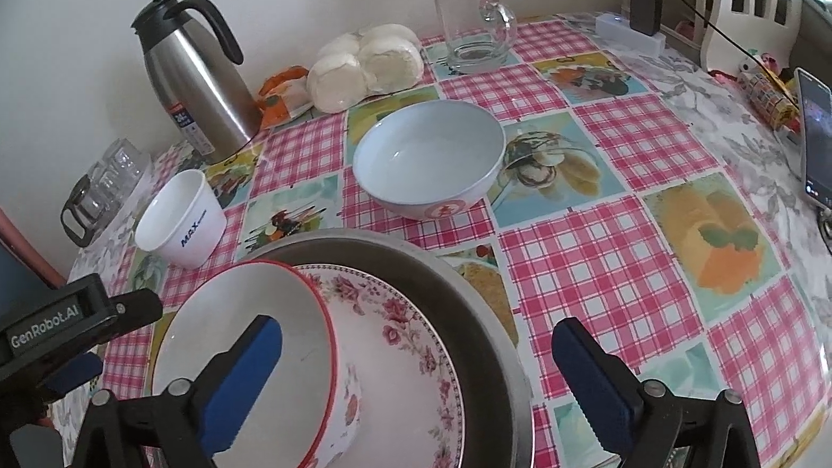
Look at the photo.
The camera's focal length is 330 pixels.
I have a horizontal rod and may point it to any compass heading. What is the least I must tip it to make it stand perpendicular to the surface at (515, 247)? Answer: 90 degrees
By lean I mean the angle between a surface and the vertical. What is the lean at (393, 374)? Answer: 83 degrees
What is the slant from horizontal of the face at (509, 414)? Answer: 13 degrees
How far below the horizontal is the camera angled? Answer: 52 degrees
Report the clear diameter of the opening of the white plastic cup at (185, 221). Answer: 0.106 meters
